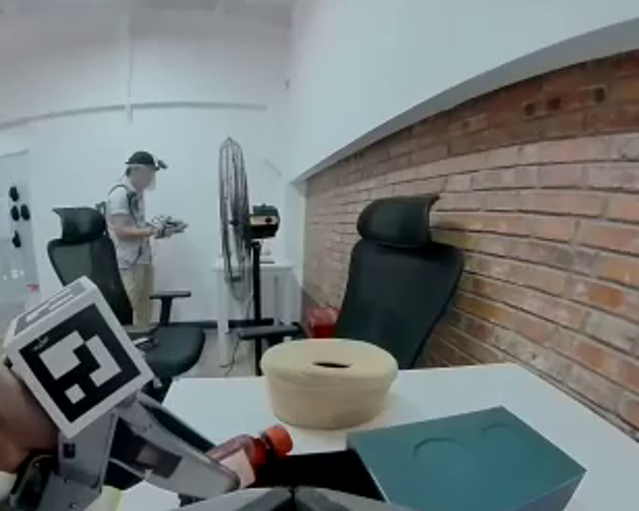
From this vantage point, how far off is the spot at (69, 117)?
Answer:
2.572 m.
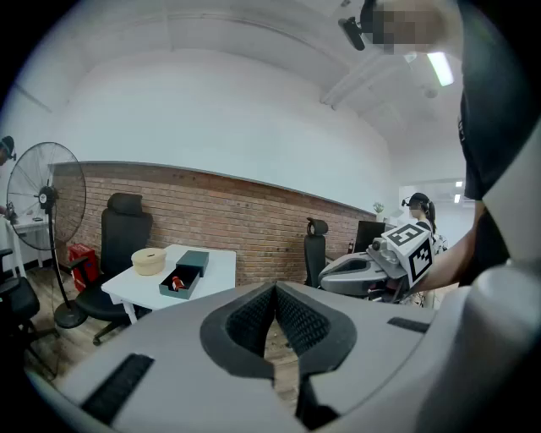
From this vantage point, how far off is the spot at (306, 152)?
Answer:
1.278 m.
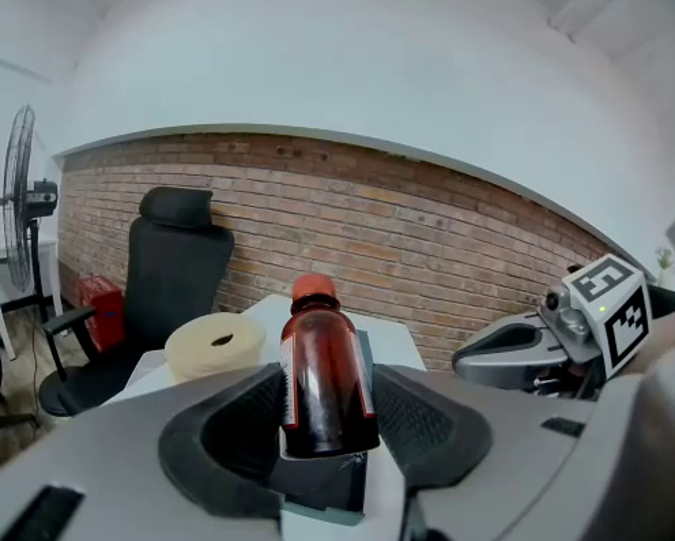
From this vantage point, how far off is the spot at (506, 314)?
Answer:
0.881 m.
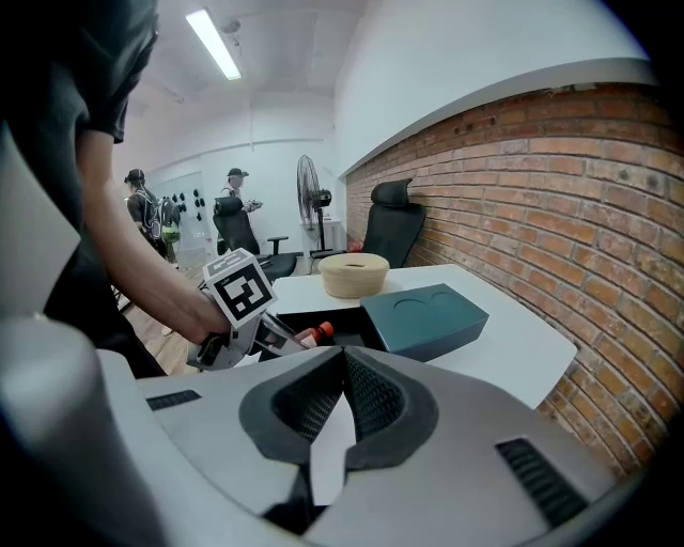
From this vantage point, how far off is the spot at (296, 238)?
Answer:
3.121 m.
